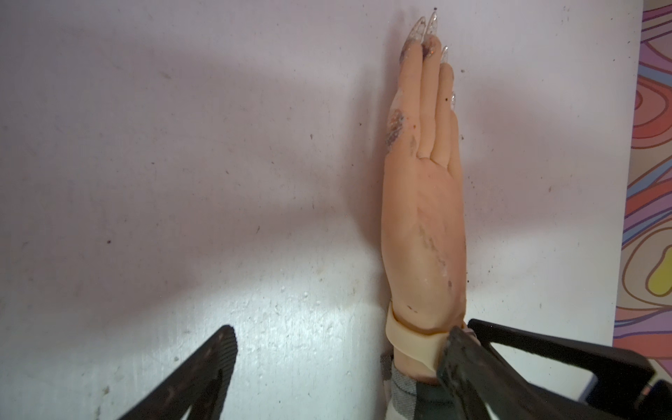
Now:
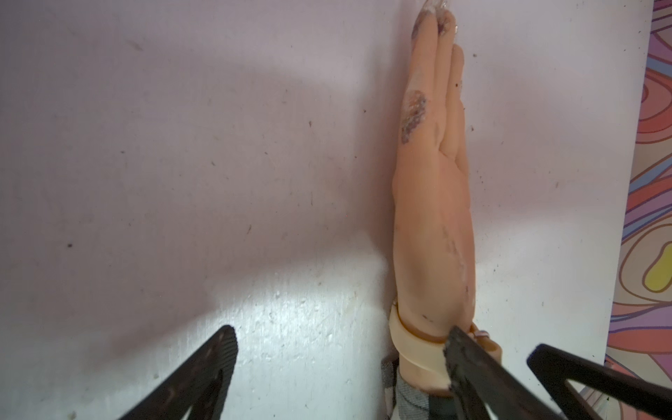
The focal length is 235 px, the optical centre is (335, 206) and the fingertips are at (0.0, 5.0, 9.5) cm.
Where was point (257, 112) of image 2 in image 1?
[265, 127]
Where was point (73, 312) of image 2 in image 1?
[110, 299]
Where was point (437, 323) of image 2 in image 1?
[422, 315]
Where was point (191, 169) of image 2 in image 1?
[208, 177]
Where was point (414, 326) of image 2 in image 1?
[404, 318]
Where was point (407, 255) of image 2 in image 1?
[391, 252]
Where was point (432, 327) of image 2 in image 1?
[419, 318]
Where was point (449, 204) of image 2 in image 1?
[437, 207]
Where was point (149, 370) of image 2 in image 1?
[171, 353]
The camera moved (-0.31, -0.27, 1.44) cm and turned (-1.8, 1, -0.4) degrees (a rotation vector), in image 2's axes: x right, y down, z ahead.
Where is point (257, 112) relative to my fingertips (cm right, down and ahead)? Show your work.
In image 1: (265, 127)
Lens distortion: small
Corrected for the turn = (265, 127) rotated by (1.8, -1, 0.4) degrees = (260, 118)
Parallax in y = 118 − 112 = 6 px, too small to triangulate
Depth by eye ≈ 10.7 cm
Right of the camera ≈ -3.6 cm
Down from the camera ≈ -4.0 cm
From the fingertips = (right, down, depth) − fingertips = (-3.6, -4.0, 10.7) − (0.0, 5.0, 9.5) = (-3.6, -9.0, 1.2) cm
Between the fingers? no
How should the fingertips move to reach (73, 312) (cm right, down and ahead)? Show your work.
In image 1: (110, 299)
Lens distortion: small
Corrected for the turn = (110, 299) rotated by (1.8, -1, 0.4) degrees = (104, 290)
Parallax in x = 104 − 73 = 31 px
Pixels from centre = 104 − 335 = -231 px
Depth = (focal length × move right − pixels from centre × move ahead) ÷ parallax = (235 × (-0.31) − (-231) × 1.44) ÷ 31 = (-72.85 − (-332.64)) ÷ 31 = 259.79 ÷ 31 = 8.4 cm
Right of the camera ≈ -9.4 cm
Down from the camera ≈ 3.6 cm
From the fingertips = (right, down, depth) − fingertips = (-9.4, 3.6, 8.4) − (0.0, 5.0, 9.5) = (-9.4, -1.4, -1.1) cm
Between the fingers? no
